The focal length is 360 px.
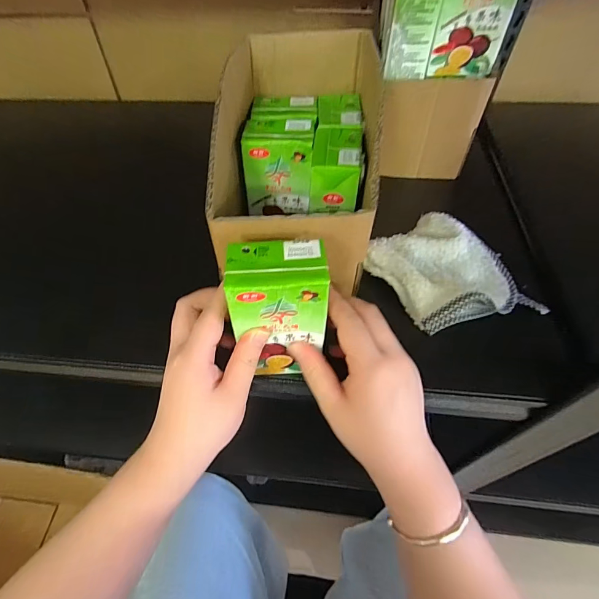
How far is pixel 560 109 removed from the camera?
2.209ft

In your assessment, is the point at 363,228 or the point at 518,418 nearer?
the point at 363,228

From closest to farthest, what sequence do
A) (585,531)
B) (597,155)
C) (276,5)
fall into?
1. (276,5)
2. (597,155)
3. (585,531)

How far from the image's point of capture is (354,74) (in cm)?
36.4

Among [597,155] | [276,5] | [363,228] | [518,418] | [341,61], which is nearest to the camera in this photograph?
[363,228]

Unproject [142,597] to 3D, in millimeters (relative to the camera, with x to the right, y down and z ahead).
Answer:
(-182, 345, 392)

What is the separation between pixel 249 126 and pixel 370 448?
28.6cm

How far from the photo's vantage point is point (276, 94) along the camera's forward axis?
36.9 cm

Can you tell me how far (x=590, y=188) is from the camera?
26.16 inches

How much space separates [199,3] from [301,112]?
381mm

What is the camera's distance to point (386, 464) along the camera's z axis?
240 mm

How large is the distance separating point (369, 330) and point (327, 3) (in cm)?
53.0

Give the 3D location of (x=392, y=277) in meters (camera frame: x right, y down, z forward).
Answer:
(0.083, -0.019, 0.327)

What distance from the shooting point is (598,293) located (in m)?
0.67

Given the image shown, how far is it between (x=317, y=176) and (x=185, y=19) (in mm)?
480

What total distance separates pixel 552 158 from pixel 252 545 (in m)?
0.84

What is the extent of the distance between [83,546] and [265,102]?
1.304 ft

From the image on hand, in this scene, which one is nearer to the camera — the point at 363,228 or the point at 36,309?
the point at 363,228

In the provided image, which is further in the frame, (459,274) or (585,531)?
(585,531)

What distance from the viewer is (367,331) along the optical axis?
247 millimetres

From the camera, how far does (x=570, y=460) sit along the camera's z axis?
1.04m

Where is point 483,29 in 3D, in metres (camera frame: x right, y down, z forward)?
(0.174, -0.256, 0.359)

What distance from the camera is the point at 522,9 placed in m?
0.50
